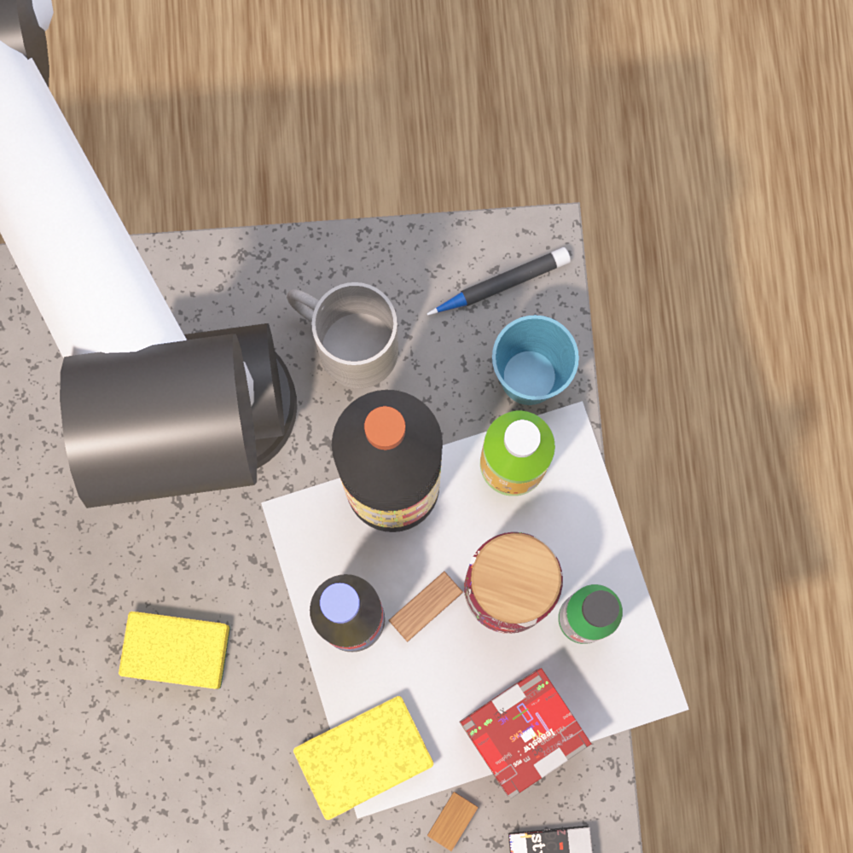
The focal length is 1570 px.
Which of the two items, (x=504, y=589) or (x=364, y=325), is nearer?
(x=504, y=589)

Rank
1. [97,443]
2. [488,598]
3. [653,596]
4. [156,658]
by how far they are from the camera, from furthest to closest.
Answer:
[653,596]
[156,658]
[488,598]
[97,443]

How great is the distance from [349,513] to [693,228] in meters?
0.890

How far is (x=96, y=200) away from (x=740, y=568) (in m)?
1.220

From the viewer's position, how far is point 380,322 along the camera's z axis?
149.6 cm

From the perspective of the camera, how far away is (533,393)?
1484mm

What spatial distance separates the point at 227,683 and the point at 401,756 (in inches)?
6.89

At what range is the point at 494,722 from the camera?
4.483 ft

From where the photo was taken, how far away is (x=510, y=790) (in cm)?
135.6

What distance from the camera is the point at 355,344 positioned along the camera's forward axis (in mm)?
1492

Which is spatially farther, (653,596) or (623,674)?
(653,596)

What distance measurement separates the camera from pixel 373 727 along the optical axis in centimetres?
140.3

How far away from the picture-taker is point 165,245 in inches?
59.58

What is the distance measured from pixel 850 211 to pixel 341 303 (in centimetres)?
98.9

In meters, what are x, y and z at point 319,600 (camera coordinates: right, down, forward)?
(-0.088, 0.142, 1.289)

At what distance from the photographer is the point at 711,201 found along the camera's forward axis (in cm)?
216.2

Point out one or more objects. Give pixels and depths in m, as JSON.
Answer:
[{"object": "marker", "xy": [506, 280], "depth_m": 1.491}, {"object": "block", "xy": [426, 606], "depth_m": 1.433}]

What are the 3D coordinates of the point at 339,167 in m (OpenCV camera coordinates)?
(-0.120, -0.357, 2.169)
